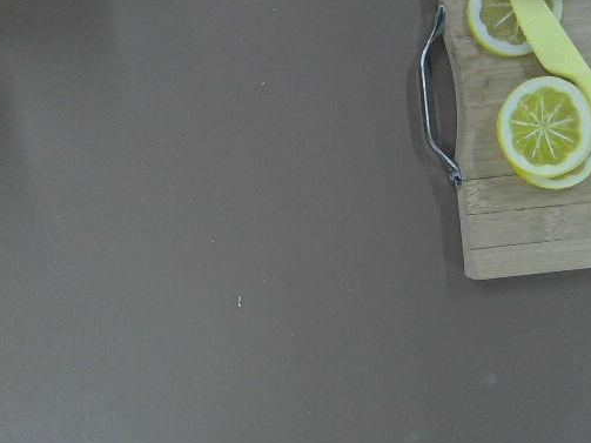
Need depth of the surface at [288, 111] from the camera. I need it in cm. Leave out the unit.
36.5

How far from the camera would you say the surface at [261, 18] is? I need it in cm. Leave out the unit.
36.3

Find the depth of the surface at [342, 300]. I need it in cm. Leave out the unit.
36.9

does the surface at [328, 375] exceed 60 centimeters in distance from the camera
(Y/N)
N

